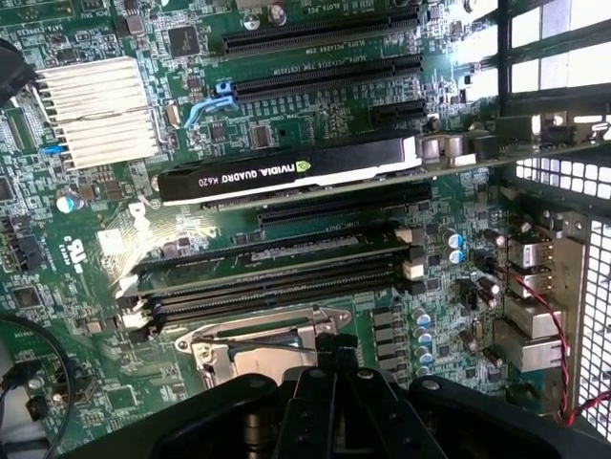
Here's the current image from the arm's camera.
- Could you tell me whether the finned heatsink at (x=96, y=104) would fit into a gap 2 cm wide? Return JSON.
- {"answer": false}
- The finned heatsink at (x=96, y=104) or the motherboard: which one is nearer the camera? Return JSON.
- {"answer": "finned heatsink"}
